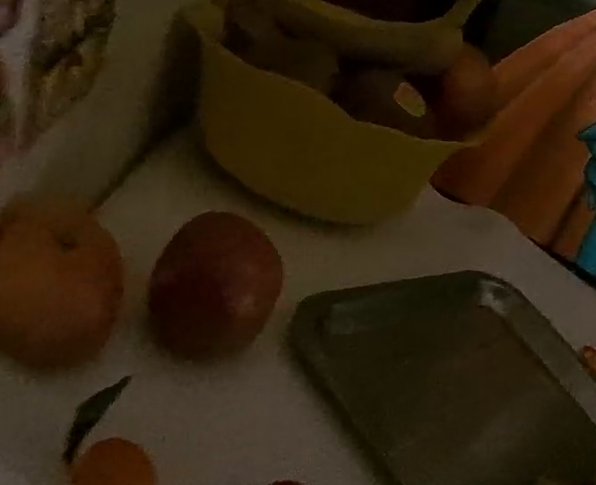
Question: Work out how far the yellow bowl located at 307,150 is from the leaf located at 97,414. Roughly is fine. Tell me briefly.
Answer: About 22 cm apart.

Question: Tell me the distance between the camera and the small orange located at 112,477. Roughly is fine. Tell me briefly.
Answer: Depth: 22 cm.

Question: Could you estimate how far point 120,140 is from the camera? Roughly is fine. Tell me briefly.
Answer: Close to 38 cm.

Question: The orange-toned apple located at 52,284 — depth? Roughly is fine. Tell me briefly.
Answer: 25 cm from the camera.

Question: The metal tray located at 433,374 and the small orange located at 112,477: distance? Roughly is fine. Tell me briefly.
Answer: roughly 21 cm

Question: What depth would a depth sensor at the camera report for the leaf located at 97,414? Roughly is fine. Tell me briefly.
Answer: Looks like 24 cm.

